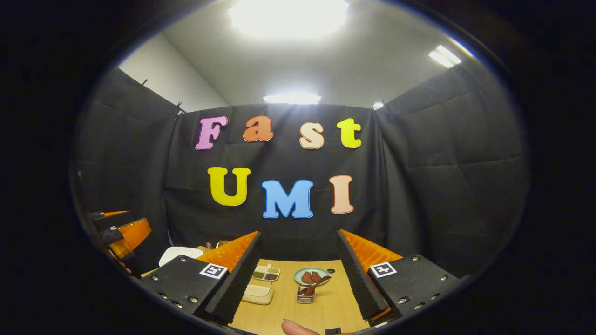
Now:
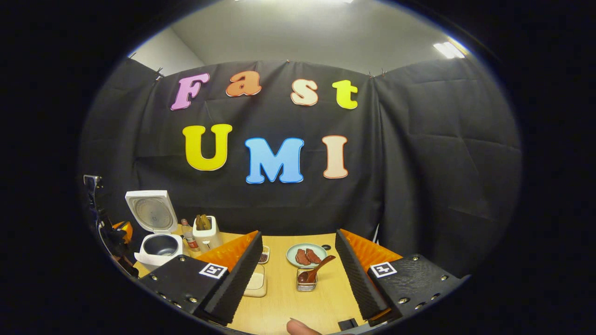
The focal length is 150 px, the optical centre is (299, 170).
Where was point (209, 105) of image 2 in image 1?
[230, 148]
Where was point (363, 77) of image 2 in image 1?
[366, 111]
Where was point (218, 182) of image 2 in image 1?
[238, 215]
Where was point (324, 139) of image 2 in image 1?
[331, 179]
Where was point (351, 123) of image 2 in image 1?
[355, 162]
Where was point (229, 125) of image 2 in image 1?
[247, 169]
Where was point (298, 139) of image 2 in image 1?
[307, 181]
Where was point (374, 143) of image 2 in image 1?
[378, 178]
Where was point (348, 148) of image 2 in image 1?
[354, 185]
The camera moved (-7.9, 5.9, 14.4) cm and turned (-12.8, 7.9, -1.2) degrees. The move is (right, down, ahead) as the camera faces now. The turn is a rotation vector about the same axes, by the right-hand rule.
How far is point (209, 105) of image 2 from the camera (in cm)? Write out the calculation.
Same point in image 1: (230, 148)
Lens distortion: too large to triangulate
Estimated depth: about 73.4 cm
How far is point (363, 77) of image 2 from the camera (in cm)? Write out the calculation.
Same point in image 1: (366, 111)
Lens distortion: too large to triangulate
Estimated depth: about 98.0 cm
